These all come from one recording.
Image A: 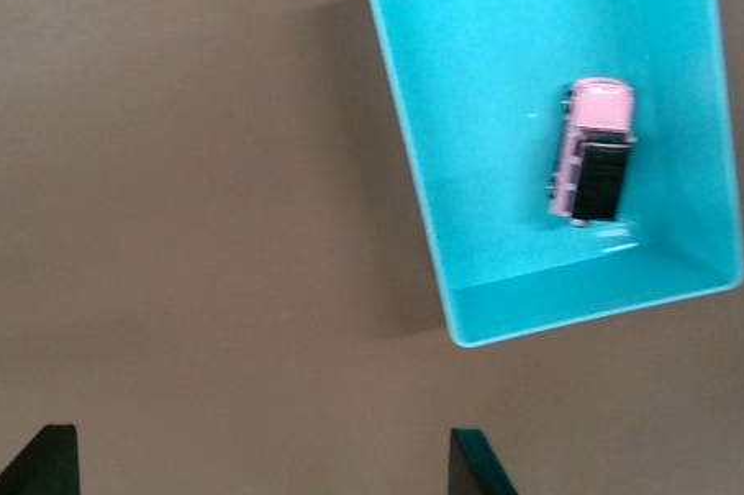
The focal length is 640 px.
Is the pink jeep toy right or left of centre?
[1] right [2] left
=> 1
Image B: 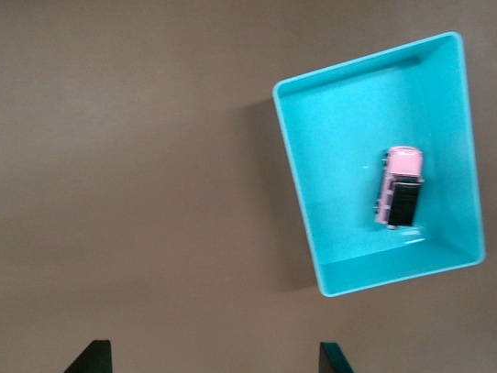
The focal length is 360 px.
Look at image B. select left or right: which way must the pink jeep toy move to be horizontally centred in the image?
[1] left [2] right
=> 1
